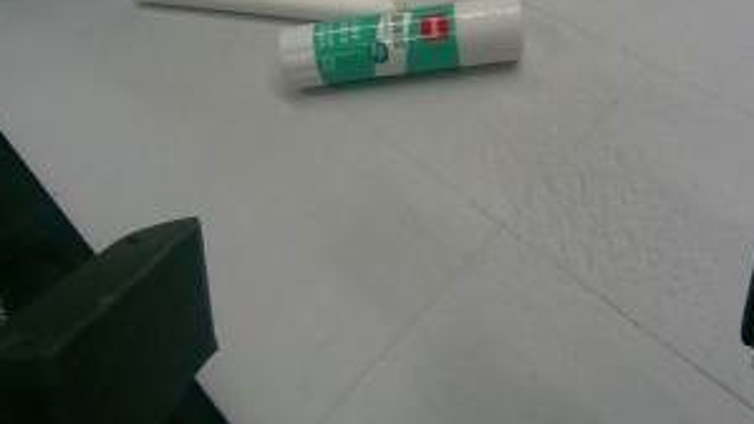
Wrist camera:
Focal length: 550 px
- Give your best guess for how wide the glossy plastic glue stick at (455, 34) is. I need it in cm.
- Around 2.4 centimetres.
